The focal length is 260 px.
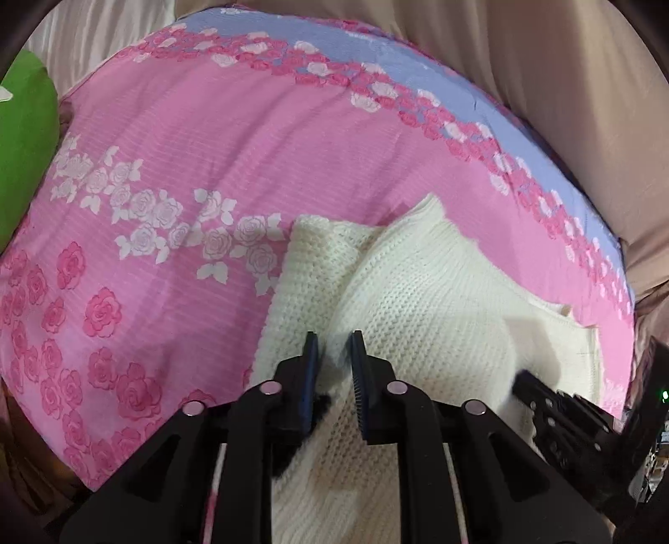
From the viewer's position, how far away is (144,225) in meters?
0.14

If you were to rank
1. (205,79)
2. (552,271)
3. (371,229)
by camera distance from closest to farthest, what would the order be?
(371,229) < (205,79) < (552,271)

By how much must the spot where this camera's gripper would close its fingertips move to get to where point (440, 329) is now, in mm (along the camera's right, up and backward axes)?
(62, 2, -9)

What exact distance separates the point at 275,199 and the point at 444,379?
160mm

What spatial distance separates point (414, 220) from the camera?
16.6 centimetres

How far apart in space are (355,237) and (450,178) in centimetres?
15.0

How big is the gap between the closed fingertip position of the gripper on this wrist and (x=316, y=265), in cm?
4.0

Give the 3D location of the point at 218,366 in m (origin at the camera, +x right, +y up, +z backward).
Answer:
(-0.069, -0.055, -0.135)

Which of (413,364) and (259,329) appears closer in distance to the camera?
(413,364)

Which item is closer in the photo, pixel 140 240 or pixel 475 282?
pixel 140 240

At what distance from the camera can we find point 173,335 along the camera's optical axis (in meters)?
0.13

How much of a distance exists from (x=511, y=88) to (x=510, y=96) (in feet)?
0.08

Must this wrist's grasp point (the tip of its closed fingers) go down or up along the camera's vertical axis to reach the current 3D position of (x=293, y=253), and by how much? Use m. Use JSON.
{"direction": "up", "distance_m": 0.045}

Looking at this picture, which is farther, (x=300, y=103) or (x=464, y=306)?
(x=300, y=103)

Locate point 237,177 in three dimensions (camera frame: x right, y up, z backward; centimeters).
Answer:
(-7.1, 7.1, -17.1)

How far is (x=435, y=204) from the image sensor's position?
185mm

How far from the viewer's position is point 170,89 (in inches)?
7.16

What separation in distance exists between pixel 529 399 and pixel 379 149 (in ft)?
0.82

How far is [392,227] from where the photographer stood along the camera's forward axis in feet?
0.52

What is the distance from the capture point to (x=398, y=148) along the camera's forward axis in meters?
0.22

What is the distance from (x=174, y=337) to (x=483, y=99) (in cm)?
60.1

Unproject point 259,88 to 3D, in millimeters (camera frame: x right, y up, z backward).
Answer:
(-77, 190, -208)

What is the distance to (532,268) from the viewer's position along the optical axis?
23.3 centimetres

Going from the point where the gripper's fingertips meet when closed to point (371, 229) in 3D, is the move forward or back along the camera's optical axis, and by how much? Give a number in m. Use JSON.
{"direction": "forward", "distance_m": 0.038}

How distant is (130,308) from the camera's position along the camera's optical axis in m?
0.13

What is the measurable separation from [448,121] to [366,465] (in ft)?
1.20

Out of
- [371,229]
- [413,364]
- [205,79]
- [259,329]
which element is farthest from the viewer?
[205,79]
